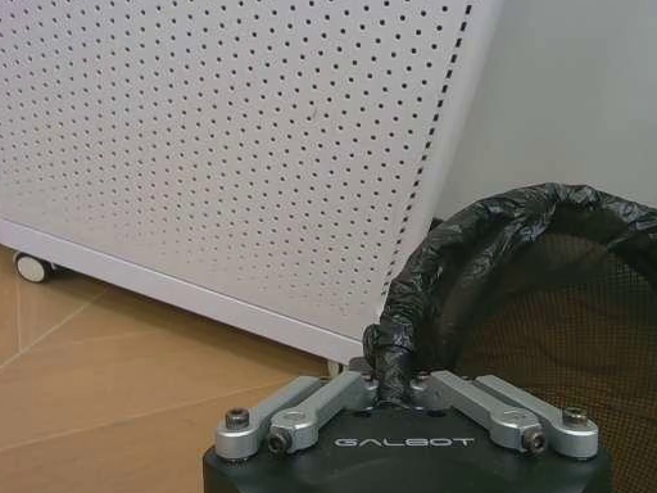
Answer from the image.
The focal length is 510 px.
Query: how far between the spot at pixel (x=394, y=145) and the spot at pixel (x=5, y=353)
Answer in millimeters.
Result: They're about 529 millimeters apart.
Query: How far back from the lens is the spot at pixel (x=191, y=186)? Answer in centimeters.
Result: Its depth is about 58.9 centimeters.
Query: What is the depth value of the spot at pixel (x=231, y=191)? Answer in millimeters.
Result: About 575 millimeters from the camera.
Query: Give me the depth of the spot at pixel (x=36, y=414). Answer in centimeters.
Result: Somewhere near 57.2 centimeters.
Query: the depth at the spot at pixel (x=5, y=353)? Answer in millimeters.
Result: About 637 millimeters.
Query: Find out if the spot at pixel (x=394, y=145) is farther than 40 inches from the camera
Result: nope
